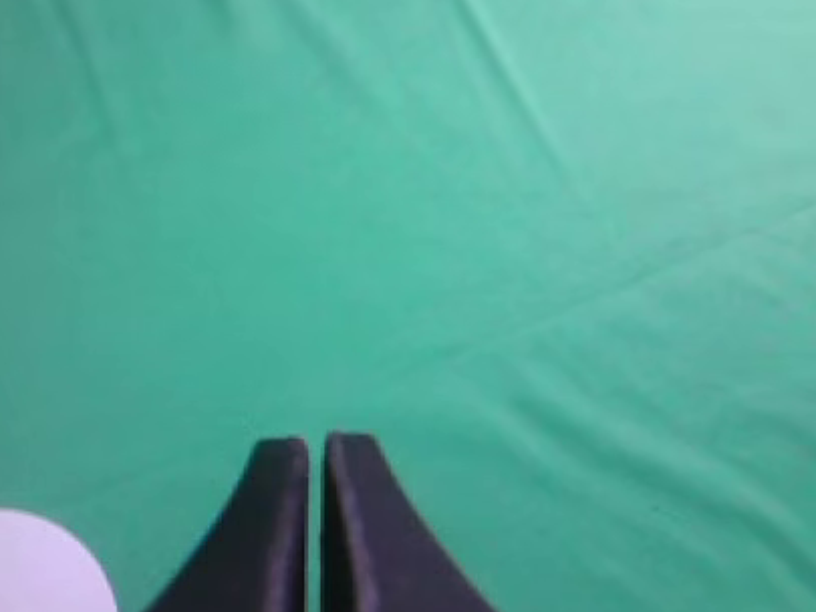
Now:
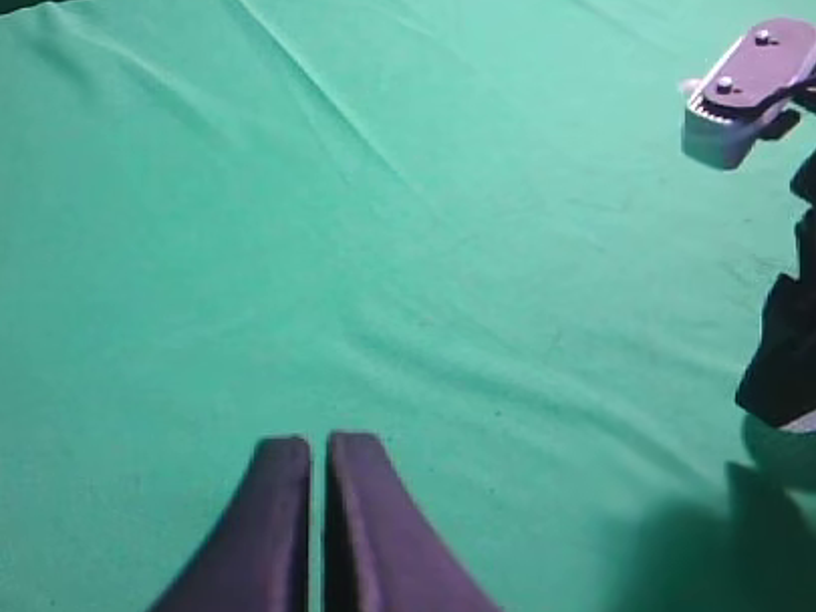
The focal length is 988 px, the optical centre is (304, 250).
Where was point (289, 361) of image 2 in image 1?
[447, 423]
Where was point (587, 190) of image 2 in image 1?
[772, 215]
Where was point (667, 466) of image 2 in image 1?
[813, 586]
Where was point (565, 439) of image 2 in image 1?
[717, 547]
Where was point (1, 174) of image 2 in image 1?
[137, 136]
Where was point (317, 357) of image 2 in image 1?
[475, 421]
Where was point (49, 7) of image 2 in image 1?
out of view
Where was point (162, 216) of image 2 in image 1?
[312, 213]
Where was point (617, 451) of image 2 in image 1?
[767, 565]
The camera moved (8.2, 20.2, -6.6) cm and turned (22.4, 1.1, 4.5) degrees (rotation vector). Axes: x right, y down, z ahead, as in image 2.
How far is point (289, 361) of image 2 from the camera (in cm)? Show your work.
In image 1: (447, 423)
Lens distortion: small
With the camera's turn undone = (447, 423) rotated by (-22.4, -1.1, -4.5) degrees = (481, 859)
Parallax in y = 859 - 361 = 498 px
Pixels from centre = 859 - 250 = 609 px
Depth = (focal length * move down - pixels from centre * move ahead) / parallax = (988 * 20.2 - 609 * (-6.6)) / 498 = (19957.6 - (-4019.4)) / 498 = 23977 / 498 = 48.1 cm
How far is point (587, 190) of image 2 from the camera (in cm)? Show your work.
In image 1: (772, 215)
Lens distortion: small
With the camera's turn undone = (772, 215) rotated by (-22.4, -1.1, -4.5) degrees = (786, 576)
Parallax in y = 576 - 190 = 386 px
Pixels from centre = 576 - 250 = 326 px
Depth = (focal length * move down - pixels from centre * move ahead) / parallax = (988 * 20.2 - 326 * (-6.6)) / 386 = (19957.6 - (-2151.6)) / 386 = 22109.2 / 386 = 57.3 cm
